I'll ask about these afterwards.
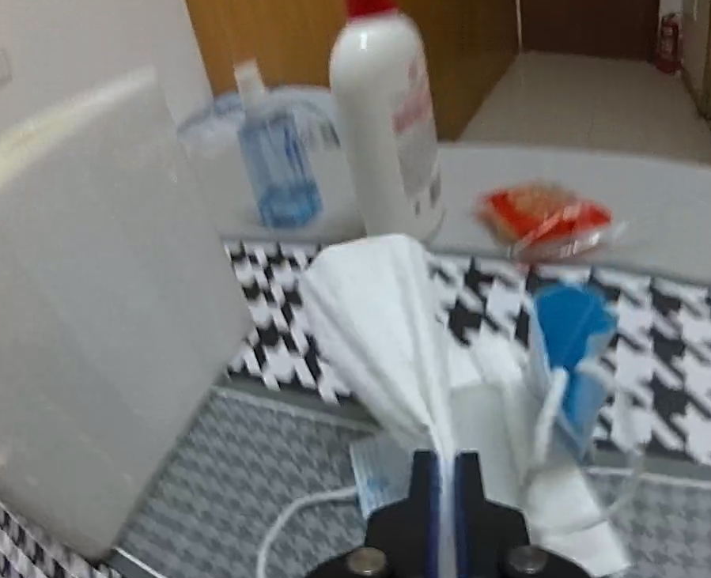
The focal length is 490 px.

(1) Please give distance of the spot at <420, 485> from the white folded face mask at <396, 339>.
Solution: 5.2 cm
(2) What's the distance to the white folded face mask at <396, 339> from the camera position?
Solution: 14.3 cm
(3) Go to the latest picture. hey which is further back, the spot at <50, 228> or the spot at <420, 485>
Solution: the spot at <50, 228>
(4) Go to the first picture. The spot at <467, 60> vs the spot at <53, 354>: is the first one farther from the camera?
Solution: yes
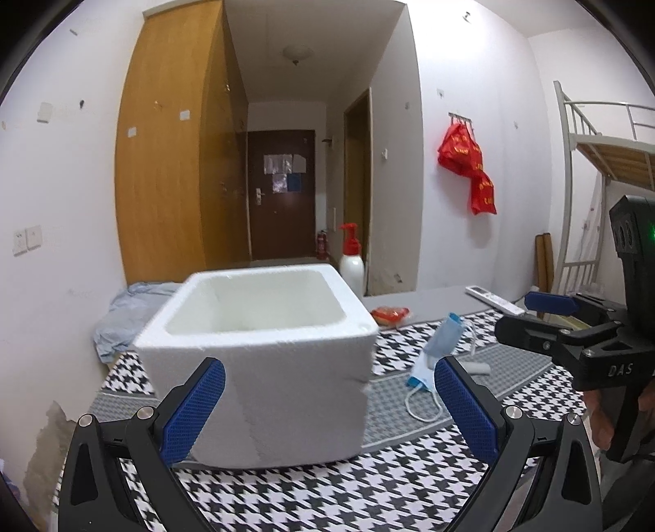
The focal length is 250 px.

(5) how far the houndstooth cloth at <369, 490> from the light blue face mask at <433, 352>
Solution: 24.4 cm
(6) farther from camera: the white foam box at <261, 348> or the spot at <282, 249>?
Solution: the spot at <282, 249>
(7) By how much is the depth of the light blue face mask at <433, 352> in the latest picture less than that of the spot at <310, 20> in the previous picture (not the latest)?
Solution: 88.8 cm
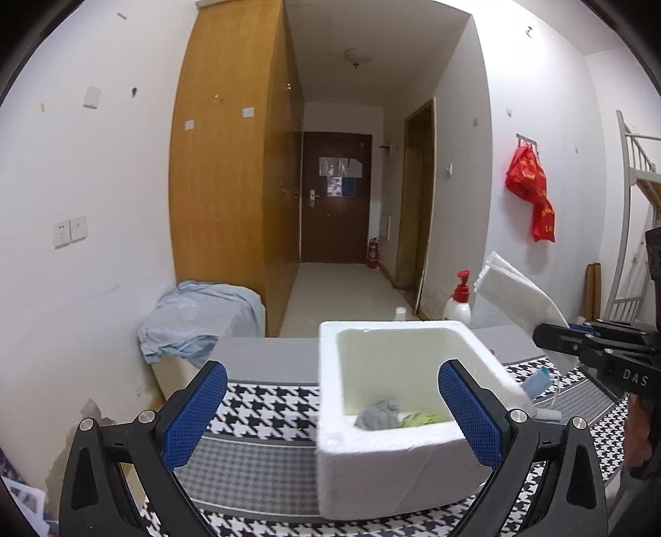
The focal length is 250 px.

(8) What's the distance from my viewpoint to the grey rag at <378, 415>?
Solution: 28.1 cm
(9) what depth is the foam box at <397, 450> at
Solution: 13.0 cm
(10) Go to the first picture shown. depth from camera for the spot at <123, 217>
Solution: 19.4 cm
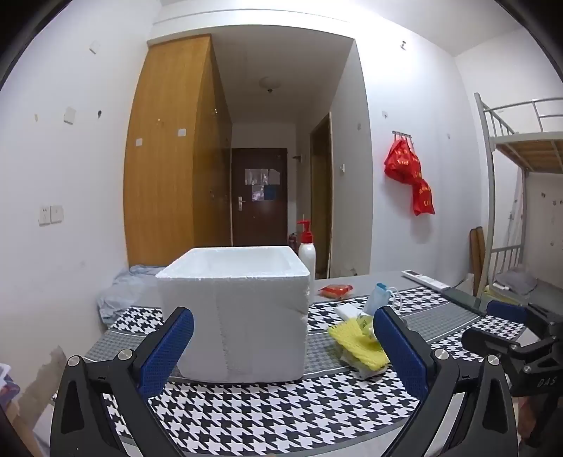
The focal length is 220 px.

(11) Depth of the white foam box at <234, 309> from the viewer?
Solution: 22.7 cm
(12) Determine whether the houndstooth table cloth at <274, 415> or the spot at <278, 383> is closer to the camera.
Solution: the houndstooth table cloth at <274, 415>
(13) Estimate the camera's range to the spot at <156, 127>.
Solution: 122.5 cm
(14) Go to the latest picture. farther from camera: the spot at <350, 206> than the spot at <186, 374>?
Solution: yes
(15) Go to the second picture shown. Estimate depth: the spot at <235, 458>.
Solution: 18.7 cm
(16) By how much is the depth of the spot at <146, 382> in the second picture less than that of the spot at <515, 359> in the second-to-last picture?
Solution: 14.9 cm
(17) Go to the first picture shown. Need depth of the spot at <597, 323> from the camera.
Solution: 12.5 cm
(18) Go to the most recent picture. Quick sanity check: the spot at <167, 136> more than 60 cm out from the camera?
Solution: yes
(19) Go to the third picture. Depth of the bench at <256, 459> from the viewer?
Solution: 26.2 cm
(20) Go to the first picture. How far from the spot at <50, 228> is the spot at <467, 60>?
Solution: 237.0 cm
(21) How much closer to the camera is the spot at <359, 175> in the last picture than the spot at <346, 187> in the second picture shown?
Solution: 122.7 cm
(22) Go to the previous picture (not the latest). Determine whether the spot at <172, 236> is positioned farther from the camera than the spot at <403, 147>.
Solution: no
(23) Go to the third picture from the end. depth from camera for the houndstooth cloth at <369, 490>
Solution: 17.9 cm
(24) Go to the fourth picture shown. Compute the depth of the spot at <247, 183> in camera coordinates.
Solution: 384.4 cm
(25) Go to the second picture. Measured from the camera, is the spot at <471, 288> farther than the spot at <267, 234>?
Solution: no
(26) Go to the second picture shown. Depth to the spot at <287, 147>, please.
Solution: 339.1 cm
